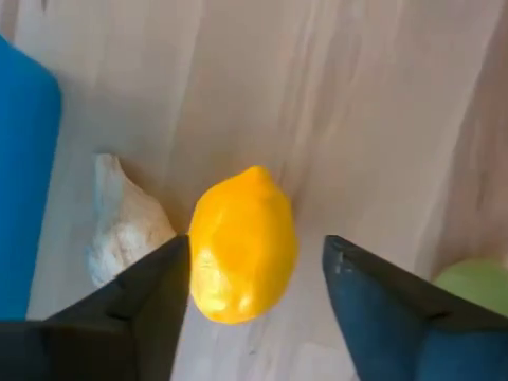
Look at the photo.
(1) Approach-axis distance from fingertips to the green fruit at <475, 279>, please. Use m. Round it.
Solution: 0.03 m
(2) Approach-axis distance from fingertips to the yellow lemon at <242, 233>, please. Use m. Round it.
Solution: 0.02 m
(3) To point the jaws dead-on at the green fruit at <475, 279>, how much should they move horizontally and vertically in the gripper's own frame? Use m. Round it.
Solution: Right 0.10 m, then down 0.03 m
